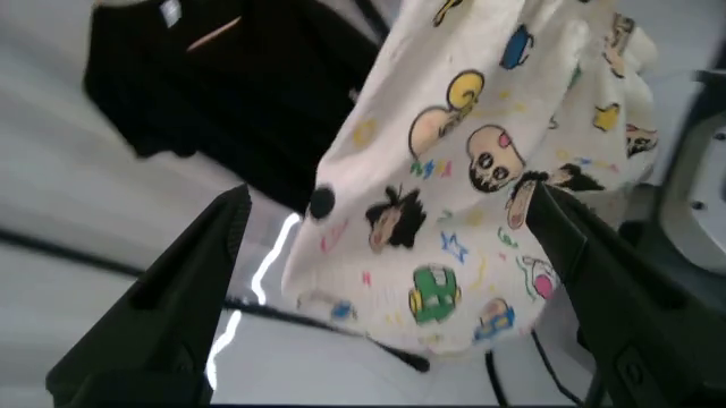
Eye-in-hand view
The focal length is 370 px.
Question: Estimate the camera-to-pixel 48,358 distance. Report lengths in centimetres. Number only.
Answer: 108.9

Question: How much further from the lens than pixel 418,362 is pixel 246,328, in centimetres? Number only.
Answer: 44.0

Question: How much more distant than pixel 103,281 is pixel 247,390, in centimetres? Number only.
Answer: 24.7

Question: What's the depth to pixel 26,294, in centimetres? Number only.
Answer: 99.7

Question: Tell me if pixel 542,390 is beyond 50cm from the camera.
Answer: Yep

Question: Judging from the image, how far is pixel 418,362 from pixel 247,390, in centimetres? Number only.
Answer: 70.6

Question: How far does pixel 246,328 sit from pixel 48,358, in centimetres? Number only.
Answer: 62.3

